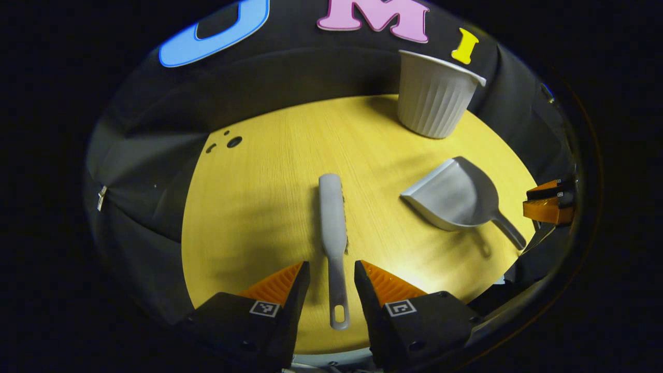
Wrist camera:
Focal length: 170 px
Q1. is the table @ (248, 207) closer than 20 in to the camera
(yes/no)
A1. yes

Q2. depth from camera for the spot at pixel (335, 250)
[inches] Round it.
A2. Around 8 in.

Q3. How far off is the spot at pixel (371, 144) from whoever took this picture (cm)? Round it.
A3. That's 40 cm.

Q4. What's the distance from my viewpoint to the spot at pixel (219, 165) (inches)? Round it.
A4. It's 16 in away.

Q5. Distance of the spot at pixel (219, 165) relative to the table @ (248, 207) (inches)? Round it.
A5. About 9 in, straight-line.

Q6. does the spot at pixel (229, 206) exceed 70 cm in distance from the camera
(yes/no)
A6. no

